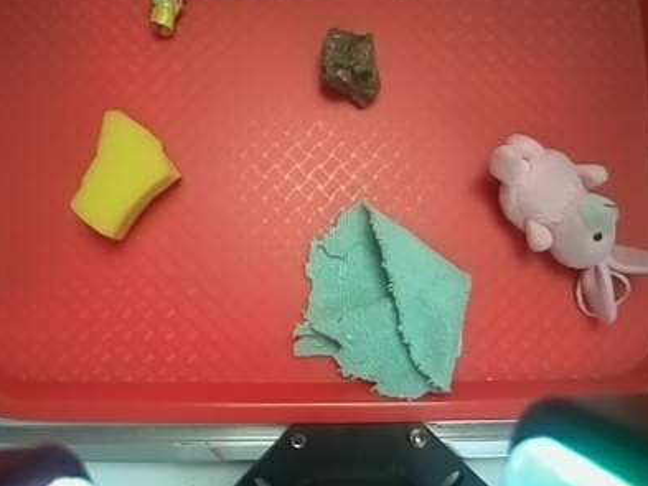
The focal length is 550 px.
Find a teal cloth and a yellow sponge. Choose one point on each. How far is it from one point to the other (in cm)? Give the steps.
Teal cloth: at (381, 300), depth ≈ 28.6 cm
Yellow sponge: at (122, 178), depth ≈ 27.0 cm
Difference in the image plane ≈ 14.5 cm
Depth difference = 28.6 - 27.0 = 1.6 cm
Straight-line distance = sqrt(difference in the image plane^2 + depth difference^2) = sqrt(14.5^2 + 1.6^2) = 14.6 cm
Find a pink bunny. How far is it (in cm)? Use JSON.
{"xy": [563, 210], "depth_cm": 28.0}
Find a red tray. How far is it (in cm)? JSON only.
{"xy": [28, 361], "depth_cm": 29.7}
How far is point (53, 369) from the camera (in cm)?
29.7
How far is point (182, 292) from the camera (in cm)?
30.1
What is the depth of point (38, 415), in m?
0.29
